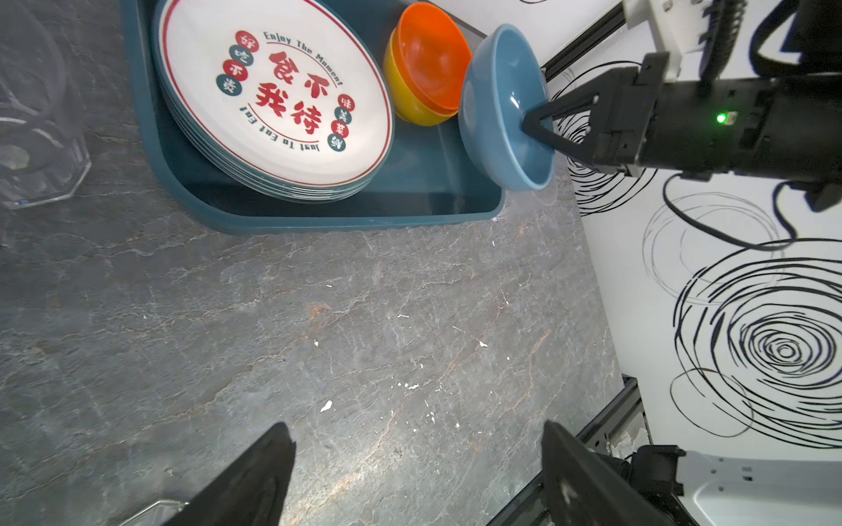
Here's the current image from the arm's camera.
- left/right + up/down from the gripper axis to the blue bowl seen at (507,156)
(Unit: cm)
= 6.7 to the right, 6.0 up
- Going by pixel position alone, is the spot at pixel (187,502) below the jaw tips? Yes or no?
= Yes.
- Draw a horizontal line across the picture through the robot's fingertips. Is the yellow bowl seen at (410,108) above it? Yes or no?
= Yes.
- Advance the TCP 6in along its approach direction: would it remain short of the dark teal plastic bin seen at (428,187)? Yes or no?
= Yes.
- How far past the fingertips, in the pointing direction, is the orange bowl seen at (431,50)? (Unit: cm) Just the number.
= 36.9
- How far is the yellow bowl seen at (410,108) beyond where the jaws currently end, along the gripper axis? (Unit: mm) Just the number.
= 323
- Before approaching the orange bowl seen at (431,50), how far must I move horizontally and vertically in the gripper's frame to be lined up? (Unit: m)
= 0.022 to the right, 0.149 up
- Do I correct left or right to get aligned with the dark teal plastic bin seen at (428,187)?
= right
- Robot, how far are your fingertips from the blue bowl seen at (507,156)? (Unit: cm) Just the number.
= 18.4
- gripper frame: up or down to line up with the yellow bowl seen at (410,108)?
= up
